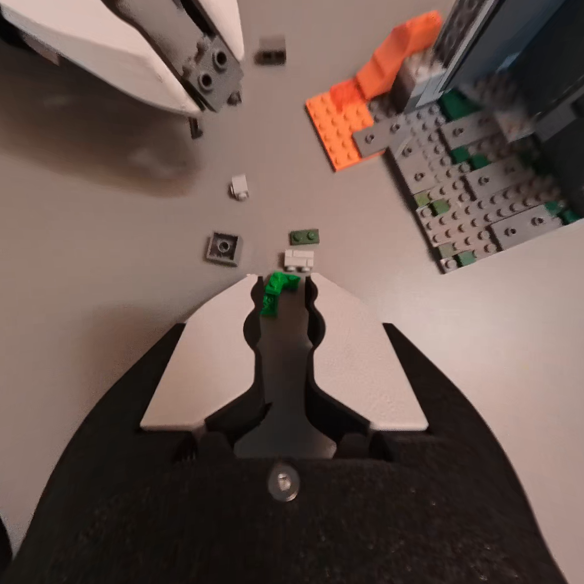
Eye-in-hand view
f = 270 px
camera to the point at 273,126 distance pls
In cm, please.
16.6 cm
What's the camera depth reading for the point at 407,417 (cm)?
6.5 cm
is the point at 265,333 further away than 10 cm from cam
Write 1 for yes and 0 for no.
1
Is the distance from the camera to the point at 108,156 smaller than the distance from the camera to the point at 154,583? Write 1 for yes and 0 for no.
0
